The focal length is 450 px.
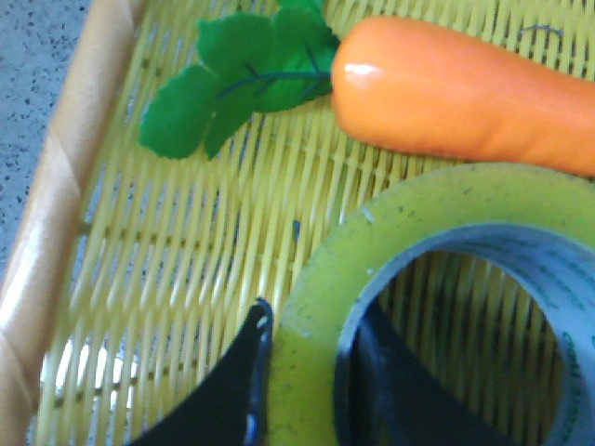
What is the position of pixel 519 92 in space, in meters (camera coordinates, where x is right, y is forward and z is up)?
(0.068, 0.143, 0.038)

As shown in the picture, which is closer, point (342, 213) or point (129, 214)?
point (129, 214)

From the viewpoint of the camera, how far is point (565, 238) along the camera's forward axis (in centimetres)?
10.0

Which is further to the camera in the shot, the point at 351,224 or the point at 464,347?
the point at 464,347

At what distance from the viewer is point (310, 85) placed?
154mm

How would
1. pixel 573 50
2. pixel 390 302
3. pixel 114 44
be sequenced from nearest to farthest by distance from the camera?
1. pixel 114 44
2. pixel 390 302
3. pixel 573 50

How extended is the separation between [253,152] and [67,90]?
0.217 feet

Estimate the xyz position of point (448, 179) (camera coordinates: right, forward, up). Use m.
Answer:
(0.031, 0.097, 0.007)

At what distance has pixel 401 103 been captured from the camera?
143 mm

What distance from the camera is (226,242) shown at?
154 millimetres

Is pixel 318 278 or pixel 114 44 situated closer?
pixel 318 278

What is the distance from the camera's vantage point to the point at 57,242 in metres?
0.106

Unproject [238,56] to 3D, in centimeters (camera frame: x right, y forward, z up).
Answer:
(-1.8, 12.9, 4.4)

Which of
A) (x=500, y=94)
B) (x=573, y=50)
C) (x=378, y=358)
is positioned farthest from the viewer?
(x=573, y=50)

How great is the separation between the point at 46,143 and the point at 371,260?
80 millimetres

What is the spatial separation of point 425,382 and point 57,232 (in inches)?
3.40

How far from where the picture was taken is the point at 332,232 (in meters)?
0.094

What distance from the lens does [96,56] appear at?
4.47 inches

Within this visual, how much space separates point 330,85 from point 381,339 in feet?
0.307

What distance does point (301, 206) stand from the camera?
0.547ft

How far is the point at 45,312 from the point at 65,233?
0.060ft

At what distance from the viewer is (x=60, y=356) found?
0.354 ft

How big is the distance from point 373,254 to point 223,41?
72 mm
